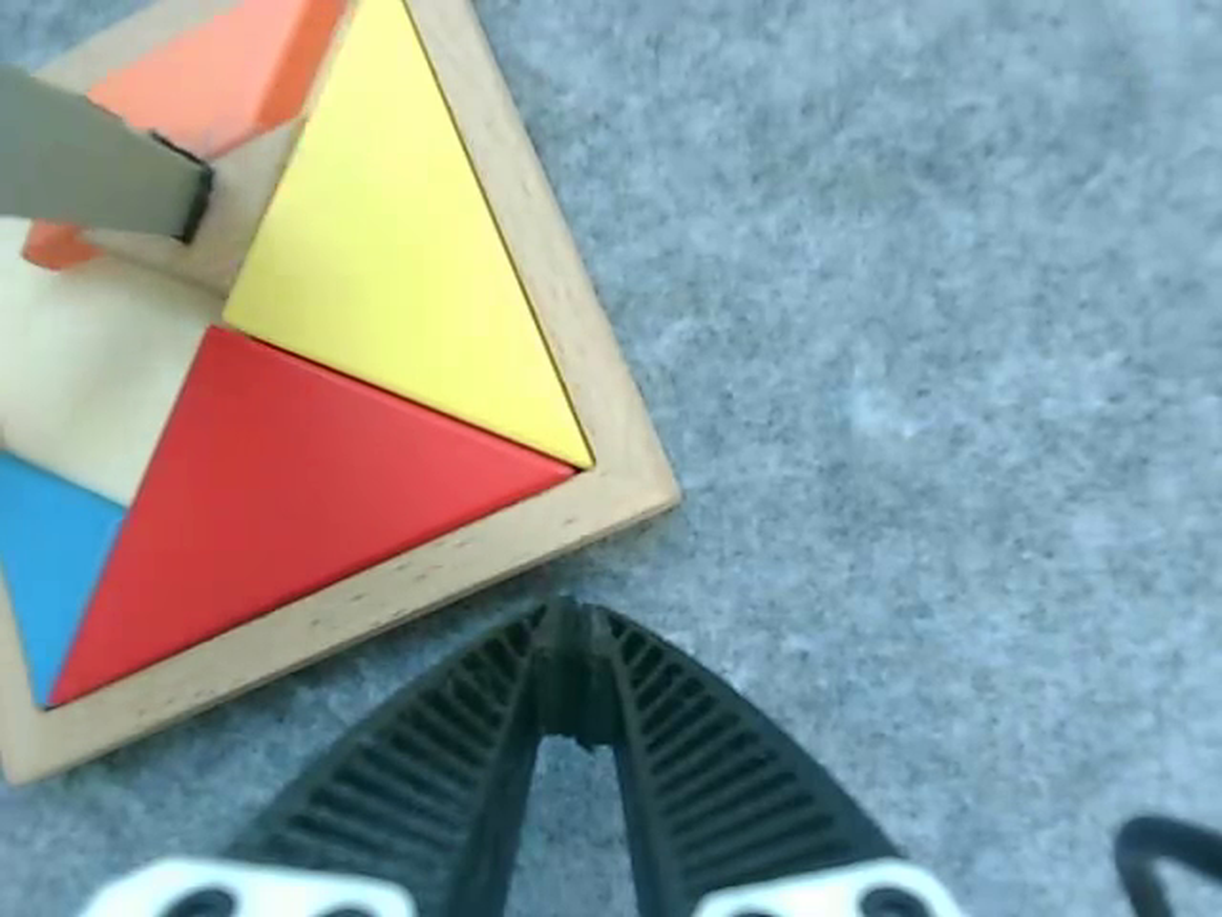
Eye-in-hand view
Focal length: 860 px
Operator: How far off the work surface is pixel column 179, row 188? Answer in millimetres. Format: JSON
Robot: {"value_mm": 18}
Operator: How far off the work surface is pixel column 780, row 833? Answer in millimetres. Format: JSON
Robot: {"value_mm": 47}
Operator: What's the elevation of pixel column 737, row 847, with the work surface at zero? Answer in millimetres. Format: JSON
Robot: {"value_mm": 49}
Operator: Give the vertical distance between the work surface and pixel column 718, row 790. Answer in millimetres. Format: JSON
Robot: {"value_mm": 43}
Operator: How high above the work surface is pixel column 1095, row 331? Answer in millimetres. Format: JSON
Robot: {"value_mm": 0}
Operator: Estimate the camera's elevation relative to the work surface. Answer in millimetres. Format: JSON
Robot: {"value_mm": 136}
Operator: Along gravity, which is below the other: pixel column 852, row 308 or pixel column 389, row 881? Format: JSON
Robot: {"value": "pixel column 852, row 308"}
